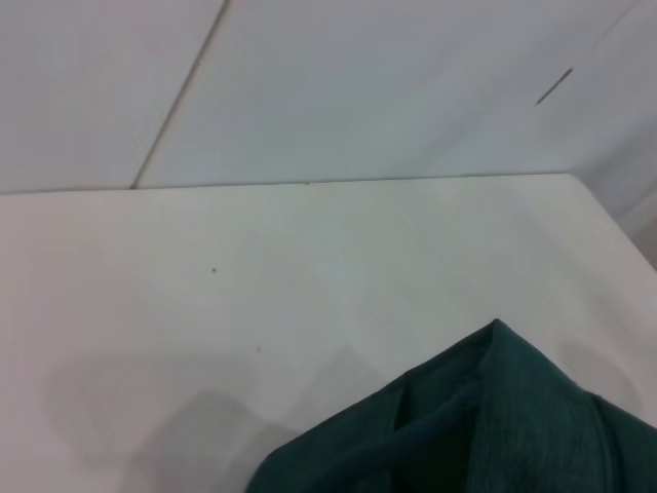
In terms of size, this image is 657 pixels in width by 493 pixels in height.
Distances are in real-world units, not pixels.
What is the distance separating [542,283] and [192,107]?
1.309 ft

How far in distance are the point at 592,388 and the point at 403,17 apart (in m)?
0.359

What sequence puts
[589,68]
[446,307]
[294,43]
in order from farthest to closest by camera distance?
1. [589,68]
2. [446,307]
3. [294,43]

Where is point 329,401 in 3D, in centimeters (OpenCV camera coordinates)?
(0.4, 9.2, 38.0)

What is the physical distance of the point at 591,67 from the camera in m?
0.585

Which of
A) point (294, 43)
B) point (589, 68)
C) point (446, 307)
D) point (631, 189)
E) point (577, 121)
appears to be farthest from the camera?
point (631, 189)

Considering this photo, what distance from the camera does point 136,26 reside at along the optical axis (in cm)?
29.2

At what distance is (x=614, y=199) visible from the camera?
1103 mm

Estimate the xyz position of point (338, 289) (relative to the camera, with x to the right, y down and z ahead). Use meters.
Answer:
(0.012, 0.028, 0.446)

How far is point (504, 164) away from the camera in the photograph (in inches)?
27.12

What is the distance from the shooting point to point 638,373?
60.5cm

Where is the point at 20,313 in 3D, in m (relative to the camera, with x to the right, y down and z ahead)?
(-0.147, 0.031, 0.308)

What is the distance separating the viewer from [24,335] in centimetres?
30.2

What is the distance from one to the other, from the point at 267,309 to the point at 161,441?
11.4 cm

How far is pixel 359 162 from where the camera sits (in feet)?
1.694

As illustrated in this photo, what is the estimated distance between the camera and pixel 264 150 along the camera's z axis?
43.3 cm

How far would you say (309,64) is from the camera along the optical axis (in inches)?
14.85

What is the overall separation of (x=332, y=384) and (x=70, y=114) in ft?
0.704

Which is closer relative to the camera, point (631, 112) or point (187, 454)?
point (187, 454)

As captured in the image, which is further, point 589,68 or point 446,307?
point 589,68

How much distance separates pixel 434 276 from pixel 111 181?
27.0 cm
